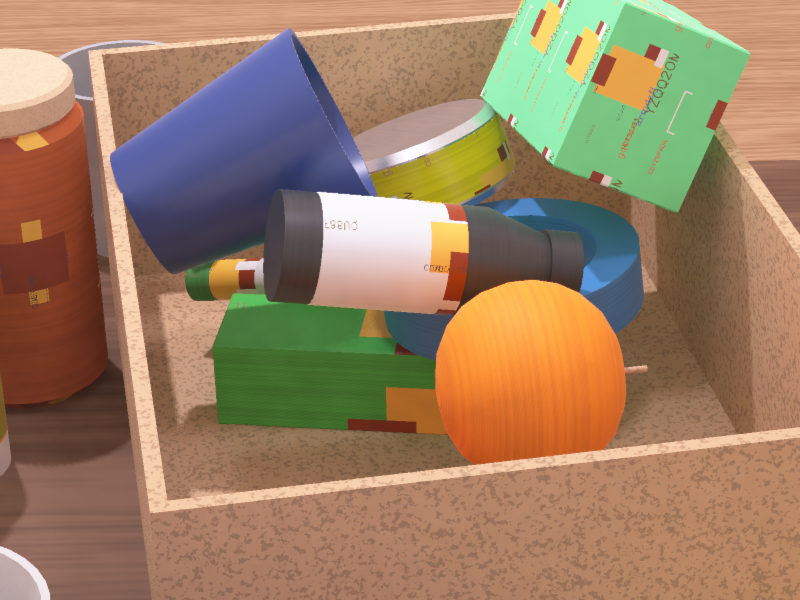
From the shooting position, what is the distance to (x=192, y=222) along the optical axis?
0.921 metres

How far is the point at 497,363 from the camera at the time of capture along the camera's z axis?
2.720 ft

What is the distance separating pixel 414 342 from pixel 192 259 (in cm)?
9.8

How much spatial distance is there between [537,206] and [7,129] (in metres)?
0.234

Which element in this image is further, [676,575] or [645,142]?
[645,142]

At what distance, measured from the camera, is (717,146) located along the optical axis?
3.134 ft

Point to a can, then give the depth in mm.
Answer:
(439, 154), 988 mm

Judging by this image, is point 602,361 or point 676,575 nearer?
point 676,575

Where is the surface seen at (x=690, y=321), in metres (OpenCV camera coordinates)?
(0.131, 0.010, 1.027)

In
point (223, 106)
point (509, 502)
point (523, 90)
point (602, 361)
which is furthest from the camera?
point (523, 90)

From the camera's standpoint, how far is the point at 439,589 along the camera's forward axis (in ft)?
2.490

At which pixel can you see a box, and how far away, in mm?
[616,91], 920 mm

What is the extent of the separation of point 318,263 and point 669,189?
16.0 centimetres

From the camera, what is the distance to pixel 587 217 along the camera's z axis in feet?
3.253

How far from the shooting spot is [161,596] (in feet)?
2.432

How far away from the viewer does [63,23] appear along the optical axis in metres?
3.343

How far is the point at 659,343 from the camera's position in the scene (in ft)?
3.406

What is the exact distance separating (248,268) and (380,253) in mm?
150

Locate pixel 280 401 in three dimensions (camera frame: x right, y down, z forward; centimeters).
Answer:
(-5.1, 4.3, 97.7)
